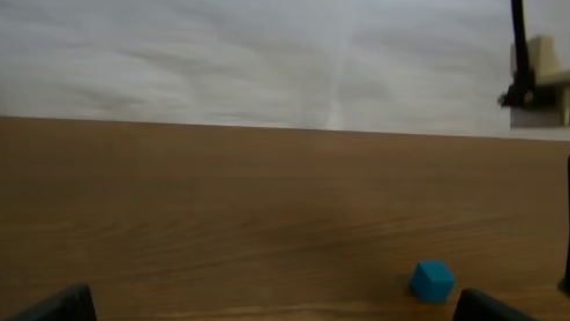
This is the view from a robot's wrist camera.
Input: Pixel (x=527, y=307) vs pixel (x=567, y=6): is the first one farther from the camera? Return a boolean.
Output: false
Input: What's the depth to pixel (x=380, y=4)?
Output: 599 mm
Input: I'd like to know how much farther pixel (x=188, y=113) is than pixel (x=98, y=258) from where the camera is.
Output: 289 mm
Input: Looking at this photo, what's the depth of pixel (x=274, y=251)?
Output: 380 mm
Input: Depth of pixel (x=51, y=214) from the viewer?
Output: 378 mm
